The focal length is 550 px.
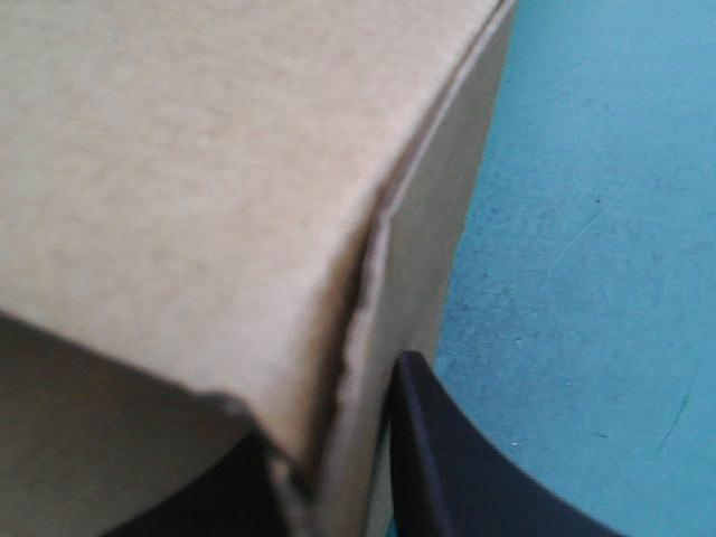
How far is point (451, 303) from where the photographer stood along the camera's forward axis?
265 millimetres

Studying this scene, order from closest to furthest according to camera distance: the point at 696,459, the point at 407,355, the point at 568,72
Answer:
the point at 407,355
the point at 696,459
the point at 568,72

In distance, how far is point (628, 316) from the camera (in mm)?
252

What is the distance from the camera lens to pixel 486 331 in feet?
0.838

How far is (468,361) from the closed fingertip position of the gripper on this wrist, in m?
0.137

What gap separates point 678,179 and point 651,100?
60mm

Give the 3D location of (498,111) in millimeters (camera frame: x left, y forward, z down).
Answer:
(-85, 332, -79)

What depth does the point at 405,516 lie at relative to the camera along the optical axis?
0.092 m

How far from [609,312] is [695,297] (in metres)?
0.040

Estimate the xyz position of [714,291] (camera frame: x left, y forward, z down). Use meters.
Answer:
(-0.163, 0.254, 0.022)

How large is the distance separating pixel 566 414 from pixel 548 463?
22 millimetres

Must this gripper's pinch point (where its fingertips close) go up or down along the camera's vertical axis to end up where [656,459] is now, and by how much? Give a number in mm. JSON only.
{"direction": "down", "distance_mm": 53}

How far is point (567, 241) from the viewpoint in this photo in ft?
0.911

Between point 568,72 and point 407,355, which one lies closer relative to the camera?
point 407,355

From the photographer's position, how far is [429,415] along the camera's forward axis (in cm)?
9.0

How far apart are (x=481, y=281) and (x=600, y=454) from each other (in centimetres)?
8.9

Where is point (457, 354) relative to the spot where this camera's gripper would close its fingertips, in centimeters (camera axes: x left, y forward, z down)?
(-4.4, 12.8, 1.8)

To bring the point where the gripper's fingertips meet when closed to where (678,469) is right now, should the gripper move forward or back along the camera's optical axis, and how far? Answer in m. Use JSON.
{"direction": "forward", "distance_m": 0.093}

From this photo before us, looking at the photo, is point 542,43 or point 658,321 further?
point 542,43

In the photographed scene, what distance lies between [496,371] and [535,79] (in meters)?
0.193

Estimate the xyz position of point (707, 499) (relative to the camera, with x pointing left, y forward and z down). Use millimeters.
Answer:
(-132, 208, 97)

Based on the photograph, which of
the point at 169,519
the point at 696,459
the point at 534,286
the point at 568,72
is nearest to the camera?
the point at 169,519

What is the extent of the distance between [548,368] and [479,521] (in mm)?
195

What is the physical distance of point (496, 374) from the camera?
0.244 meters

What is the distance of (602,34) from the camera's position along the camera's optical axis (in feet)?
1.180

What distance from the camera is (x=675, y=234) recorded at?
10.75 inches

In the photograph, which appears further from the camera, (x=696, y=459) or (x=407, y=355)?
(x=696, y=459)
